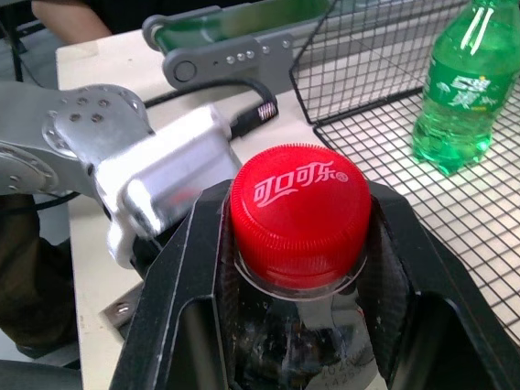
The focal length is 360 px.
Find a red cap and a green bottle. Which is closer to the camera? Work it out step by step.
Red cap: at (300, 211), depth ~ 7.1 cm
Green bottle: at (468, 70), depth ~ 24.5 cm
Comparison: 7.1 < 24.5
Answer: red cap
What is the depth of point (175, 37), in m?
0.389
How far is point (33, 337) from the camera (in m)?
0.844
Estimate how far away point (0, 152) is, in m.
0.189
